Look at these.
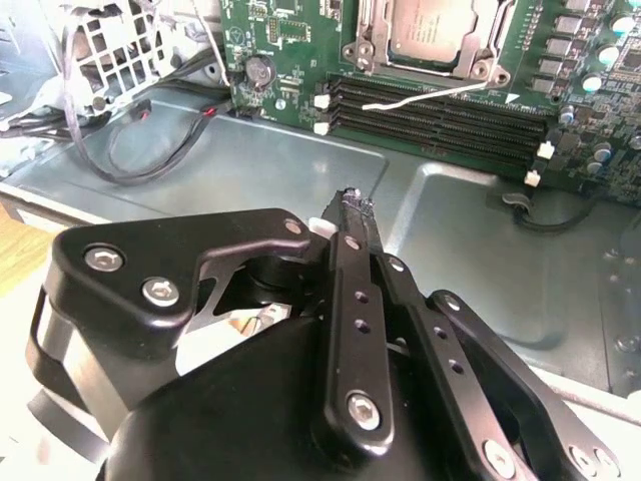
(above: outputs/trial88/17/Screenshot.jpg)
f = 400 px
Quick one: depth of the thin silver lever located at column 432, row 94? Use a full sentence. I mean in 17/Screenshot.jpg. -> As far as I can tell, the thin silver lever located at column 432, row 94 is 24.5 cm from the camera.
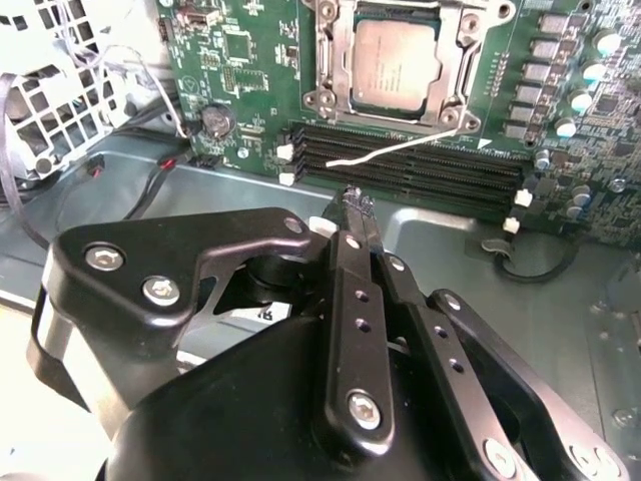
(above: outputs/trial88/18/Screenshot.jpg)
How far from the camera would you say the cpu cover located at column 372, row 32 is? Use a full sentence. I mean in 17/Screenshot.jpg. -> The depth of the cpu cover located at column 372, row 32 is 23.3 cm.
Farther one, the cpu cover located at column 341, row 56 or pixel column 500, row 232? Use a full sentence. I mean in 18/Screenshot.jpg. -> Of the cpu cover located at column 341, row 56 and pixel column 500, row 232, the more remote from the camera is pixel column 500, row 232.
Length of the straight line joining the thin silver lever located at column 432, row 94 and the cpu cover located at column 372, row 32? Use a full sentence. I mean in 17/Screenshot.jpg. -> The estimated distance from the cpu cover located at column 372, row 32 to the thin silver lever located at column 432, row 94 is 5.2 cm.
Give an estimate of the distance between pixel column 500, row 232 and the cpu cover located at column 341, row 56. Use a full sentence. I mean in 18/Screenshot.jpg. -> In the real scene, pixel column 500, row 232 and the cpu cover located at column 341, row 56 are separated by 14.5 cm, point to point.
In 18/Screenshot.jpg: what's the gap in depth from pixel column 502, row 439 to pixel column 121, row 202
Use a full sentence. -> Seen from the camera, pixel column 121, row 202 lies further off than pixel column 502, row 439 by about 21.1 cm.
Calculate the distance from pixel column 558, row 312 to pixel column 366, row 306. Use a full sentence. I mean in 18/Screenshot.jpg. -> From pixel column 558, row 312 to pixel column 366, row 306 it is 16.5 cm.
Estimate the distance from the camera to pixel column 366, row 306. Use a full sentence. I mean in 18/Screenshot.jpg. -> From where the picture was taken, pixel column 366, row 306 is about 9.0 cm away.
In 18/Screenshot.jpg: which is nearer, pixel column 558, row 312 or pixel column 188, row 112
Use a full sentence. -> Of pixel column 558, row 312 and pixel column 188, row 112, the camera is closer to pixel column 558, row 312.
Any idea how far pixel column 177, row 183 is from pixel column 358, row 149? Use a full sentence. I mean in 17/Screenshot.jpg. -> The straight-line distance between pixel column 177, row 183 and pixel column 358, row 149 is 12.9 cm.
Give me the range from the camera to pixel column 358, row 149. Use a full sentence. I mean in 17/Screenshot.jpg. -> The z-distance from the camera to pixel column 358, row 149 is 29.1 cm.
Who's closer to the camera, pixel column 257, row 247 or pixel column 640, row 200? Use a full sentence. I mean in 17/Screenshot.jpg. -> Out of pixel column 257, row 247 and pixel column 640, row 200, closest to the camera is pixel column 257, row 247.
